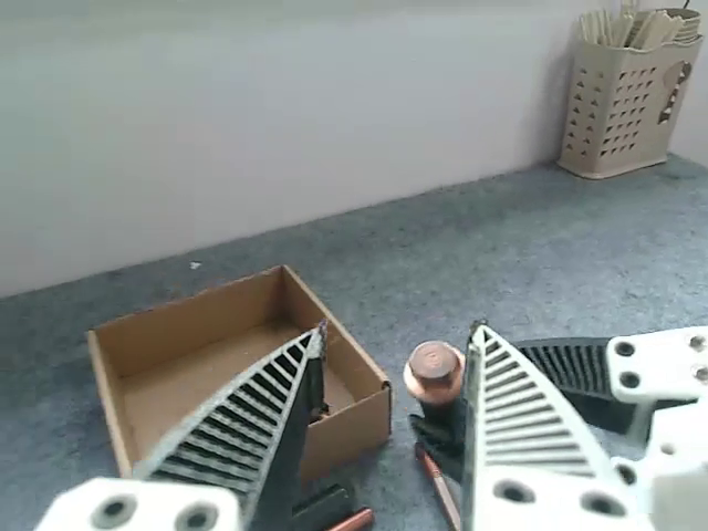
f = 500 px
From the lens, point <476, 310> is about 41.7 centimetres away.
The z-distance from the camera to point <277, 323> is 40.4 centimetres.
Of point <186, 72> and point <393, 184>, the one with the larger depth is point <393, 184>.
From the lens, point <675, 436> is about 12.6 centimetres away.
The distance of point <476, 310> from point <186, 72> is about 31.7 centimetres.
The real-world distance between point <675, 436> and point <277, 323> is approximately 31.3 centimetres.
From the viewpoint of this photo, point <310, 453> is 29.3 centimetres away.
